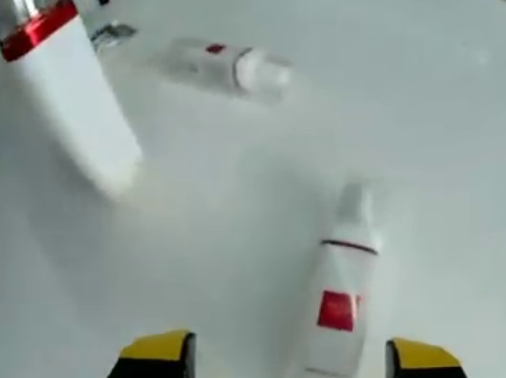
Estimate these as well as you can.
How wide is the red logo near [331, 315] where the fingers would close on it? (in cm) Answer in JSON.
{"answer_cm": 1.5}
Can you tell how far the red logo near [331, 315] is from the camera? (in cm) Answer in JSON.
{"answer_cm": 11.0}
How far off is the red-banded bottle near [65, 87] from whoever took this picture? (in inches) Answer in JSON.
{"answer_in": 3.9}
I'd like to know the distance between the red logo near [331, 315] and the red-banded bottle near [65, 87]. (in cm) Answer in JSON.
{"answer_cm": 15.7}
